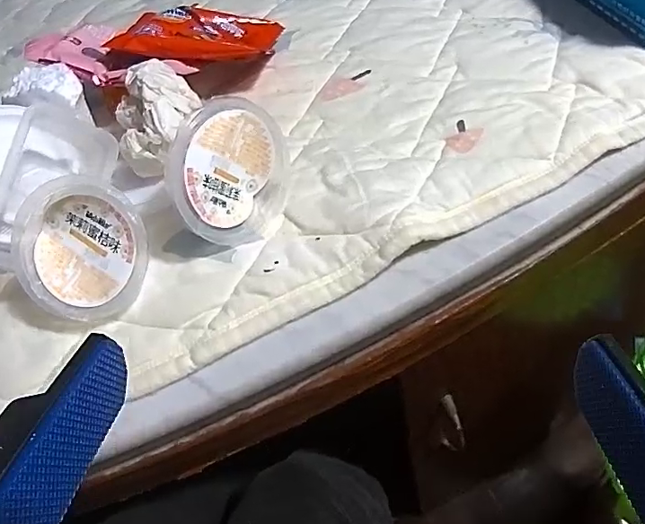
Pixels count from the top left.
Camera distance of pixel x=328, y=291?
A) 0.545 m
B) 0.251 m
B) 0.251 m
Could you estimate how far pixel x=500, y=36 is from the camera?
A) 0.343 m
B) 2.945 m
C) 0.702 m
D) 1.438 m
A) 0.343 m
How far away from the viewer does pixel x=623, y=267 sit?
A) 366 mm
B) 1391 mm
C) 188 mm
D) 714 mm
A) 366 mm
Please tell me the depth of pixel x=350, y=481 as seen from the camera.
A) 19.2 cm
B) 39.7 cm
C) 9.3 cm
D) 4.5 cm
B) 39.7 cm
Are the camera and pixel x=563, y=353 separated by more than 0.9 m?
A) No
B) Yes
A) No
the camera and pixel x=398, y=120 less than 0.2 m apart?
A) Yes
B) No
B) No
